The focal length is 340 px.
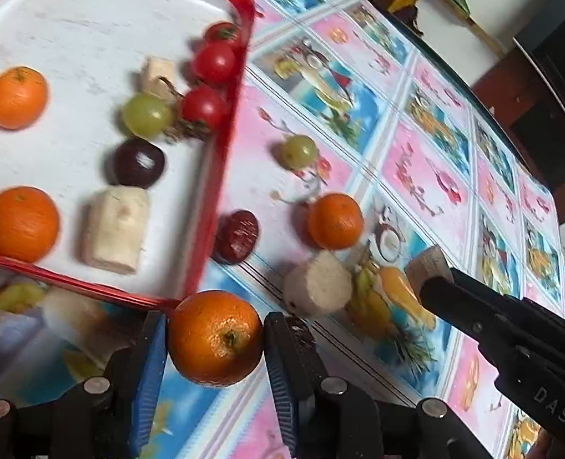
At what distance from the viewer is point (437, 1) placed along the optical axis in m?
1.17

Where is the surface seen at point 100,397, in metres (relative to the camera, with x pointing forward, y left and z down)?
(0.063, 0.040, 0.039)

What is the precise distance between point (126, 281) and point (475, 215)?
1.226ft

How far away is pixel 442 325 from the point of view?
0.25 m

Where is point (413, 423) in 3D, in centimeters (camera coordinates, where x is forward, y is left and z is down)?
(6.8, -3.3, 4.5)

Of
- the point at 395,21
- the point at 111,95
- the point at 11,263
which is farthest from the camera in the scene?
the point at 395,21

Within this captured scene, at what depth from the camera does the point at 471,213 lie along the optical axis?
0.35m

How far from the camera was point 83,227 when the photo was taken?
14.0 cm

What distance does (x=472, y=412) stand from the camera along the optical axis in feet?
0.77

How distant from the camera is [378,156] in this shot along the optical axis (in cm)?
29.5

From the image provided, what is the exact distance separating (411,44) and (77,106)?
609mm

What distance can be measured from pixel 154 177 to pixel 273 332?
0.10 metres

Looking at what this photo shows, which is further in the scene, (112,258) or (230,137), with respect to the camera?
(230,137)

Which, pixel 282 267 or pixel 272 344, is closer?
pixel 272 344

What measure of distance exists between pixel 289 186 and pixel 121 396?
178mm

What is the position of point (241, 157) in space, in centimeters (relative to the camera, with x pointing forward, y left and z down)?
(21.5, 2.6, -4.6)

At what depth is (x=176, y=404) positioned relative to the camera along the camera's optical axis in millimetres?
133

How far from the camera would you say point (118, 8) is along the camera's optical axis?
0.678ft

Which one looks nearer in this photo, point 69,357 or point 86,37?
point 69,357

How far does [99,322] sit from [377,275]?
7.04 inches

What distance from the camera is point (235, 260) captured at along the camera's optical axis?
17.1 centimetres

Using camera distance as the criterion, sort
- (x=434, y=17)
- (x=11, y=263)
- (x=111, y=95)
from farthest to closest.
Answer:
1. (x=434, y=17)
2. (x=111, y=95)
3. (x=11, y=263)

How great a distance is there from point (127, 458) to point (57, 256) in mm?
106
